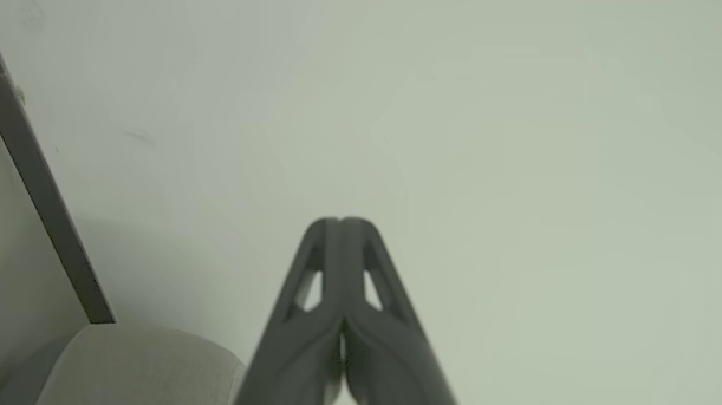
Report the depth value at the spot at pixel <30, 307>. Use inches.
about 34.3 inches

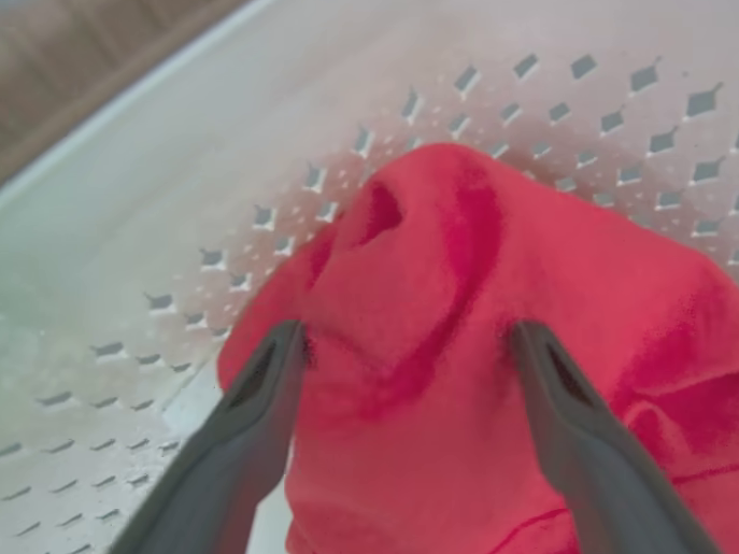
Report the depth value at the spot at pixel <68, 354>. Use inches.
about 5.0 inches

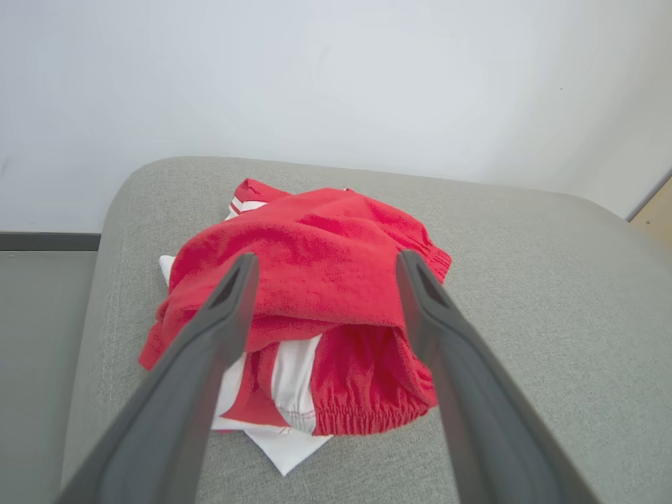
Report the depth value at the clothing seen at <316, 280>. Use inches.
about 6.3 inches

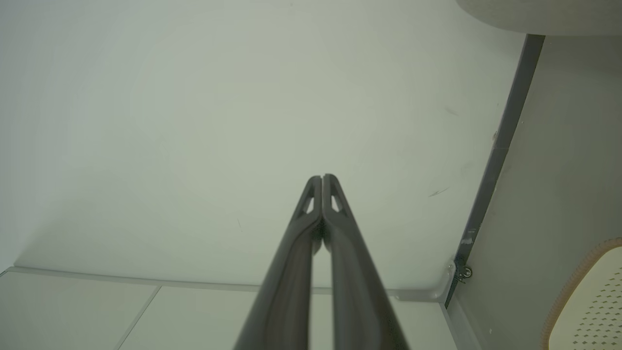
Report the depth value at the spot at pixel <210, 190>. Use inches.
about 32.4 inches

